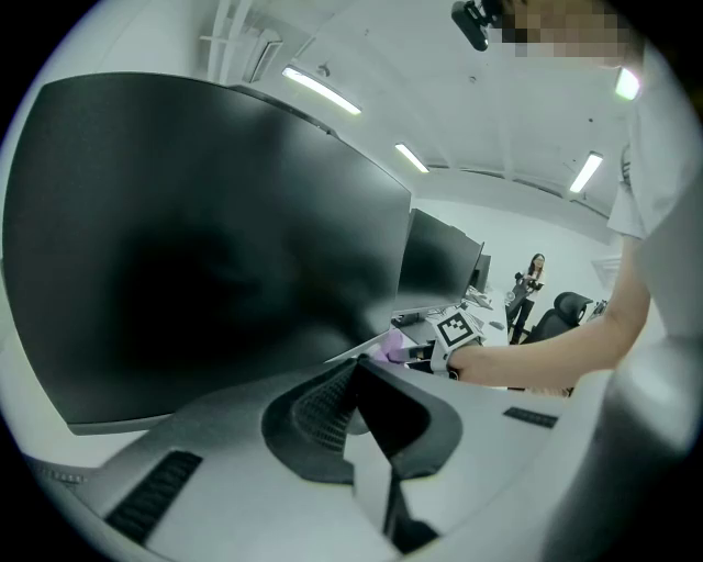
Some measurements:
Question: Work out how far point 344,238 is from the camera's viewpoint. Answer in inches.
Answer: 8.6

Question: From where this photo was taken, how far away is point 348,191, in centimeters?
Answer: 20.5

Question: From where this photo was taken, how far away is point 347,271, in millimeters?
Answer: 238

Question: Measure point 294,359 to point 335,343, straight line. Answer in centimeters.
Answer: 7.1

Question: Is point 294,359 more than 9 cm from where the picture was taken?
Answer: Yes.

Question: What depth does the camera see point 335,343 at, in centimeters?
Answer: 25.0

